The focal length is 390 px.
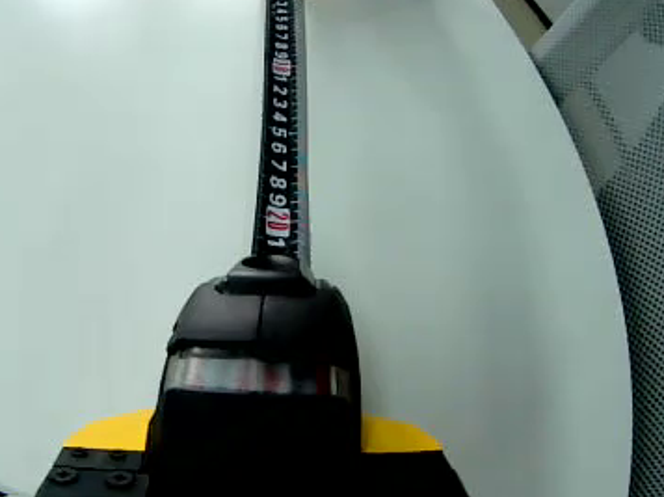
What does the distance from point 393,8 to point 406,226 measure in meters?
0.191

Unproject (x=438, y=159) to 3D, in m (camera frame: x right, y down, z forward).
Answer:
(0.057, -0.046, 0.200)

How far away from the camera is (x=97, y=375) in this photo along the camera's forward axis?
0.451ft

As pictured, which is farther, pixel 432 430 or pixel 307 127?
pixel 307 127

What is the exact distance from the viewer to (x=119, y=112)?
7.67 inches

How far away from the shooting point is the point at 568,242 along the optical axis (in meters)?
0.189

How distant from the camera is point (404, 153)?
0.199m

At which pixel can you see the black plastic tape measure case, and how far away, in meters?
(253, 380), 0.070 meters

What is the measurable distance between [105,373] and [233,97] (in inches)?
6.25

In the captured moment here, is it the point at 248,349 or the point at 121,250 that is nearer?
the point at 248,349

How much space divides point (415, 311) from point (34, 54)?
329mm

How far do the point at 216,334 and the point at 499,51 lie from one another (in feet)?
0.940

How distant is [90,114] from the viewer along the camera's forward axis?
19.3 cm

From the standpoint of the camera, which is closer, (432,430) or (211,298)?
(211,298)

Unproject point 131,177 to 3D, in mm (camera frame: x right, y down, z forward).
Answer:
(-101, -36, 177)

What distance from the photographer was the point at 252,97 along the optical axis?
206mm

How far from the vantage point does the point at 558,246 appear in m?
0.187

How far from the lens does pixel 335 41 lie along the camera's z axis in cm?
23.4
